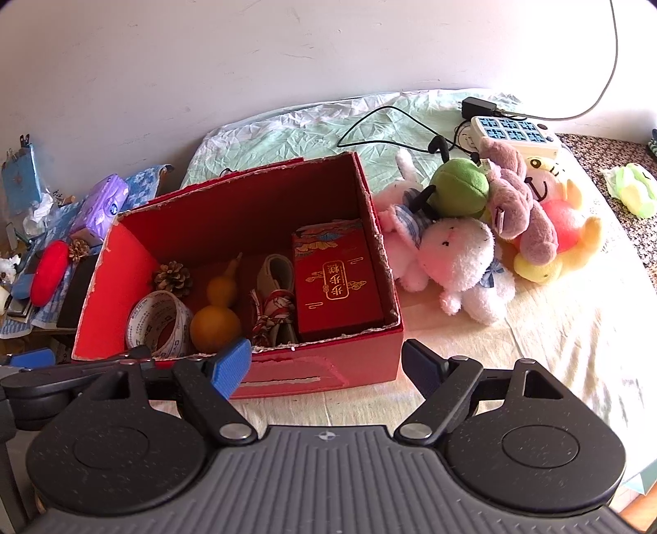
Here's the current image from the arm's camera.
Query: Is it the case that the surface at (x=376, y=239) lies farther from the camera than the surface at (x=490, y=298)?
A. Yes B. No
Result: B. No
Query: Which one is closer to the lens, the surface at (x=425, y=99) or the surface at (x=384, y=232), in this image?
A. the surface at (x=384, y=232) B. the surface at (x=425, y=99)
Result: A. the surface at (x=384, y=232)
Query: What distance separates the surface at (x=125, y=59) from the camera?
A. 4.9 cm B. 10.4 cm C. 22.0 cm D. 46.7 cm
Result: D. 46.7 cm
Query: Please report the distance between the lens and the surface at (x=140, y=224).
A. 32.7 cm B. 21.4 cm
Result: A. 32.7 cm
